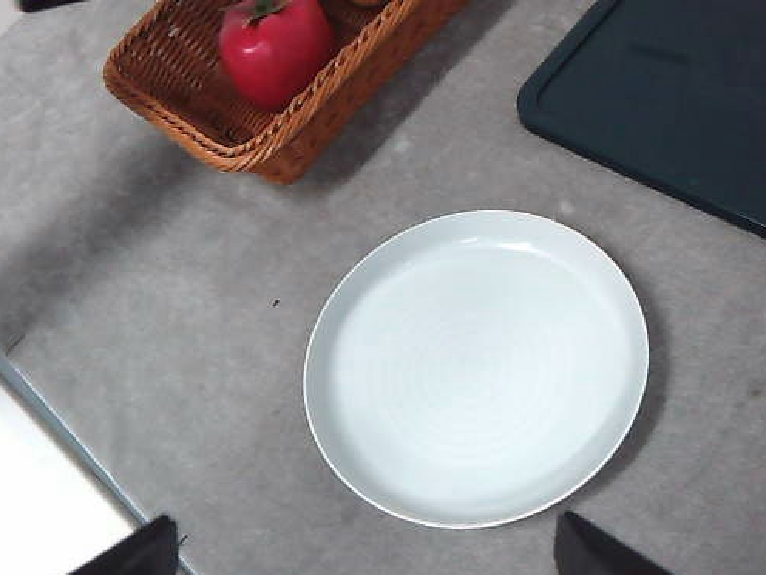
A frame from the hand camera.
> How much lateral travel brings the tool tip in line with the tomato @ column 274, row 47, in cm? Answer in a sentence.
It comes to 5.9 cm to the left.
> am i left of the plate @ column 477, row 367
Yep
> How far in front of the end effector tip, along its axis, is the plate @ column 477, row 367, in cm? Tell me briefly.
About 25.2 cm.
